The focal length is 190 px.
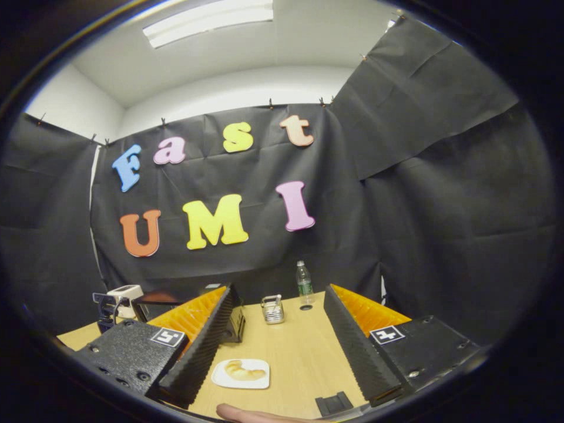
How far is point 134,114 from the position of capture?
1.490 m

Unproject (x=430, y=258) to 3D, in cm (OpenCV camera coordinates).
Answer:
(65.4, 22.7, 61.2)

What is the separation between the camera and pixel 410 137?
0.676 m

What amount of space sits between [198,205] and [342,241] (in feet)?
2.855

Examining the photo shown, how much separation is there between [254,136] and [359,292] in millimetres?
1312

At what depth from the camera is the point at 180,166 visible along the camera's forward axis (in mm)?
1081

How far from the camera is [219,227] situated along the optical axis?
101.0 centimetres

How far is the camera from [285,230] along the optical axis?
101.5 centimetres

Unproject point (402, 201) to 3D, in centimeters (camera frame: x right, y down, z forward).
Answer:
(59.5, -5.7, 79.5)

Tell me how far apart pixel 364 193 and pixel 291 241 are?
571 millimetres

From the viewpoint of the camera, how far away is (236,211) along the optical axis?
104.7 cm

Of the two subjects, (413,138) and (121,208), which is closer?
(413,138)

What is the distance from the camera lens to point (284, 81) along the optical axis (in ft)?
5.509

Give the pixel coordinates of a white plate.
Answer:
[222,379]

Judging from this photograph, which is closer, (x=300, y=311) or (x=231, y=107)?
(x=300, y=311)

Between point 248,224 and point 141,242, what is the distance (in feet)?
2.287

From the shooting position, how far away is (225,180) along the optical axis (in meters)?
1.097

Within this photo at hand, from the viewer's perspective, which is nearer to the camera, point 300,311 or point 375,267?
point 300,311
